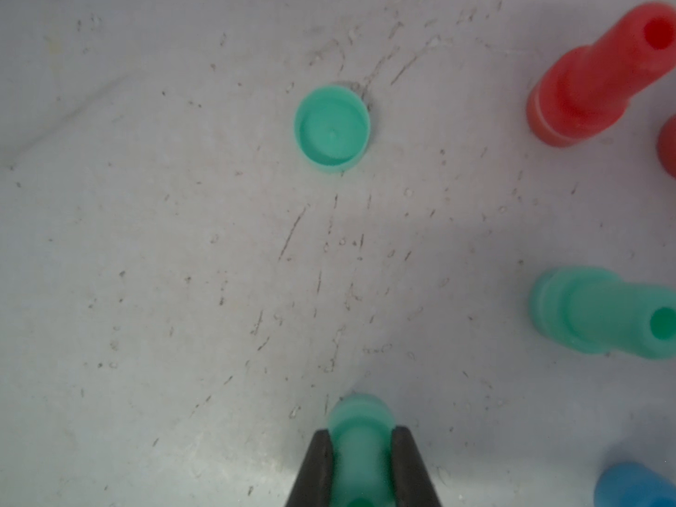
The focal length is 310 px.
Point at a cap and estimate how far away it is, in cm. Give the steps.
Location: (332, 128)
Endpoints: (300, 102), (365, 151)
Size in the image = √((365 − 300)² + (151 − 102)²) = 81 px
Actual size ≈ 2.7 cm
Distance from the camera = focal length × actual size / size in the image = 310 × 2.7 / 81 = 10.3 cm
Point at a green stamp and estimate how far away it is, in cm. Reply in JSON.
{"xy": [359, 498], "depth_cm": 7.3}
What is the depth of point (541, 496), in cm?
11.5
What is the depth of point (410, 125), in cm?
11.5
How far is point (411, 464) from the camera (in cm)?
7.7
